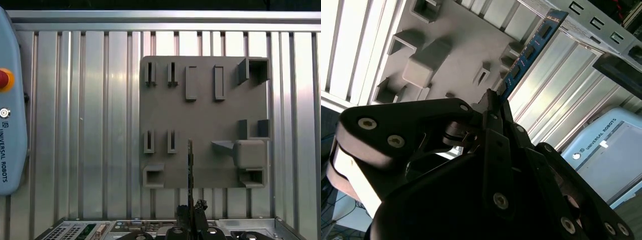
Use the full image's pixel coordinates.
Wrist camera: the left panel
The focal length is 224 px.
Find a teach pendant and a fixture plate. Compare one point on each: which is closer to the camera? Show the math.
Teach pendant: at (8, 96), depth ≈ 32.8 cm
Fixture plate: at (204, 125), depth ≈ 36.3 cm
Comparison: 32.8 < 36.3
Closer to the camera: teach pendant
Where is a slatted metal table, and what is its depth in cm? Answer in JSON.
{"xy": [81, 125], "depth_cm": 36.5}
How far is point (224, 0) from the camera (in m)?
1.188
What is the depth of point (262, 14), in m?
0.378
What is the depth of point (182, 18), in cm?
37.7
